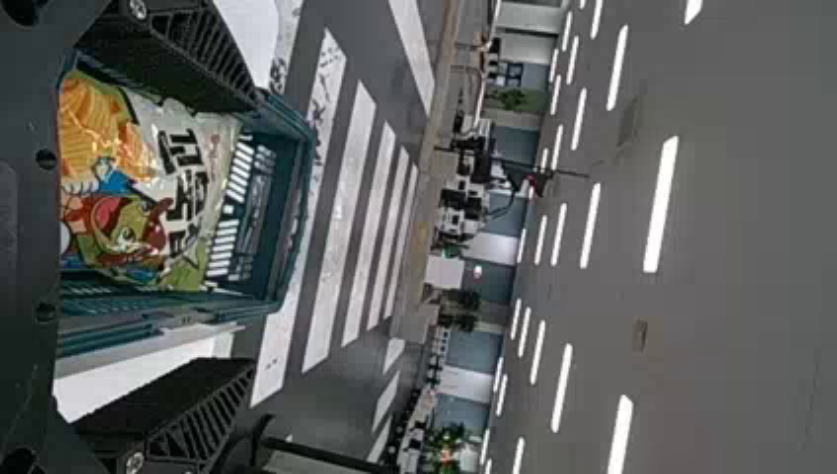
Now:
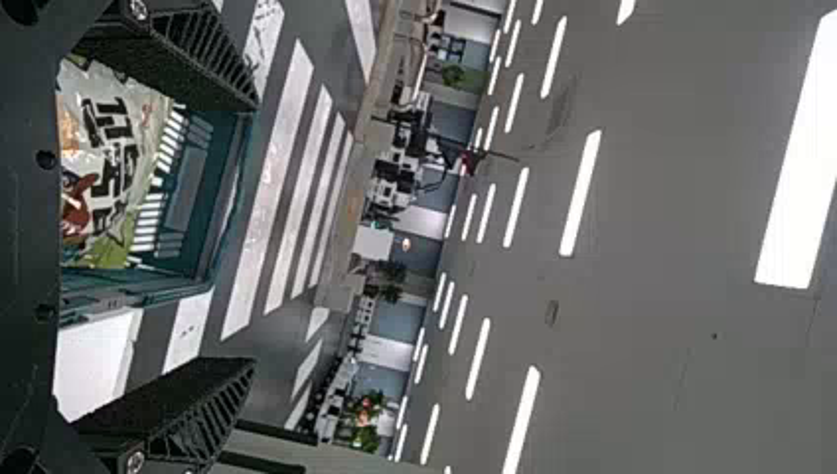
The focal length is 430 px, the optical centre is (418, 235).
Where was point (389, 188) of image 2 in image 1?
[457, 216]
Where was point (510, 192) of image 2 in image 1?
[582, 210]
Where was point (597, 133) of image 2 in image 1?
[673, 140]
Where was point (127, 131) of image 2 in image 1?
[197, 159]
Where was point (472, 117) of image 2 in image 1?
[536, 138]
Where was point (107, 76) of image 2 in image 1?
[179, 110]
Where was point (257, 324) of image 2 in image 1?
[336, 356]
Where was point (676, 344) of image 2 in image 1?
[796, 366]
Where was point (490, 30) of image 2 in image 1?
[547, 51]
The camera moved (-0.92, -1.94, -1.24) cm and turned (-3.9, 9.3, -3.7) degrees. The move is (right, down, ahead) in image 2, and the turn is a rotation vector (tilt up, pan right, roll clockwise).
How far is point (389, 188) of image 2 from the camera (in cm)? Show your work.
Same point in image 1: (457, 216)
Lens distortion: small
With the camera's turn undone = (457, 216) rotated by (3.9, -9.3, 3.7) degrees = (389, 187)
Disparity in y = 187 - 188 = -1 px, too small to triangulate
Estimated depth ≈ 931.2 cm
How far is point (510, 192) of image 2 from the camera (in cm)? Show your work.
Same point in image 1: (582, 210)
Lens distortion: small
With the camera's turn undone = (582, 210) rotated by (3.9, -9.3, 3.7) degrees = (509, 190)
Disparity in y = 190 - 192 = -2 px, too small to triangulate
Estimated depth ≈ 740.5 cm
